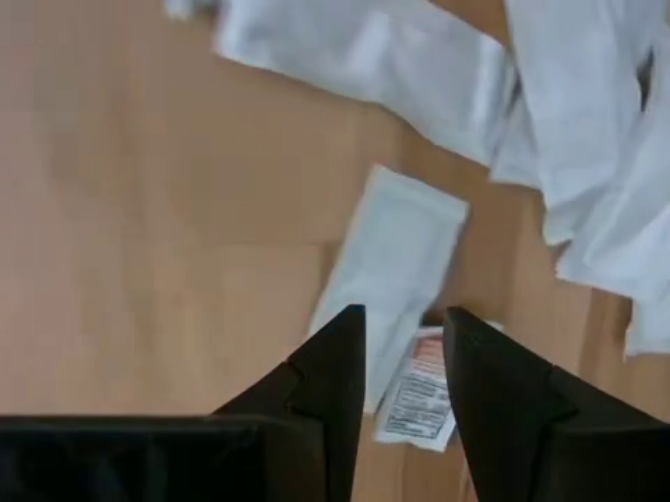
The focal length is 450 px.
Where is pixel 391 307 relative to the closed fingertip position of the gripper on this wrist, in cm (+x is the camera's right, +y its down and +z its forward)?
(0.1, -0.1, 4.8)

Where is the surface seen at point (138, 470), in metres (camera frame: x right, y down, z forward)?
(-0.015, 0.017, 0.036)

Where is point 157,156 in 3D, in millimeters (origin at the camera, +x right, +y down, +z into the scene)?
(-53, -28, 140)

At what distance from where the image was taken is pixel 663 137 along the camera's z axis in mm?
141

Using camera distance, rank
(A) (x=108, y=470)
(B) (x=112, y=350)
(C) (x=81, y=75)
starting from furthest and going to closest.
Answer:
(B) (x=112, y=350) > (C) (x=81, y=75) > (A) (x=108, y=470)

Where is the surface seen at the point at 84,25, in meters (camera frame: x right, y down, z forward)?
(-0.068, -0.062, 0.129)

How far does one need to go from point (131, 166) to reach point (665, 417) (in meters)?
0.23

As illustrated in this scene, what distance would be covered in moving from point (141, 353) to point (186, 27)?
0.345 feet

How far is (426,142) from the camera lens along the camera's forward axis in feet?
0.47

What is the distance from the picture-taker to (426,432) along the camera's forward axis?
174mm

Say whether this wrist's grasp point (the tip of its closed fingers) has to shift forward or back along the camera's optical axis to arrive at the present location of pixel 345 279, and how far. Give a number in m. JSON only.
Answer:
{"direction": "forward", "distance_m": 0.045}

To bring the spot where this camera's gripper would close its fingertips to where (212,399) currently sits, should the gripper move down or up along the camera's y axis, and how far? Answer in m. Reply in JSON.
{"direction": "down", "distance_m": 0.034}

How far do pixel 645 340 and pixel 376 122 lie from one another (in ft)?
0.45

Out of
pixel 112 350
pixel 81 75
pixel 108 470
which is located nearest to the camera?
pixel 108 470

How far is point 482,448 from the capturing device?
8.0cm

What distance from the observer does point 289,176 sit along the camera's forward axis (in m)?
0.14

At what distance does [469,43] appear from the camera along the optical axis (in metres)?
0.13

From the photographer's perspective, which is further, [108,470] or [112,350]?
[112,350]

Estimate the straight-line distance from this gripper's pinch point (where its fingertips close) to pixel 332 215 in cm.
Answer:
5.5

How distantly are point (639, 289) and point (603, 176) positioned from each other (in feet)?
0.16

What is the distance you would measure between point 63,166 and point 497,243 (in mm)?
139

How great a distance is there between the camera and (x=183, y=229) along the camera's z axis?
14.7 centimetres

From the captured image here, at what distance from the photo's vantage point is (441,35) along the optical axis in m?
0.13

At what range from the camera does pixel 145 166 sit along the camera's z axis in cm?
14.1

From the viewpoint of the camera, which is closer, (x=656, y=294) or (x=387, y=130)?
(x=387, y=130)

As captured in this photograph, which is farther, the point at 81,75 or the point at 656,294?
the point at 656,294

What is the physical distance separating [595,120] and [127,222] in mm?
151
